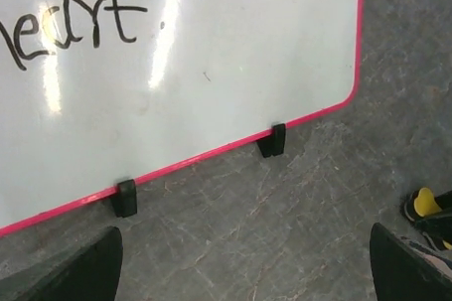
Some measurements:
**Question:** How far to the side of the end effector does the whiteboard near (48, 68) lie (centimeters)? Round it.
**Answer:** left by 12 centimeters

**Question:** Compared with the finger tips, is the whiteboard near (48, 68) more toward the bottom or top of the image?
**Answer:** top

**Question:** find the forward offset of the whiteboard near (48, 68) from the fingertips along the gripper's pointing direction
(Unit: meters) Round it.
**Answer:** 0.15 meters

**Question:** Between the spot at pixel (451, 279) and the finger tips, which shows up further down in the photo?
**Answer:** the spot at pixel (451, 279)

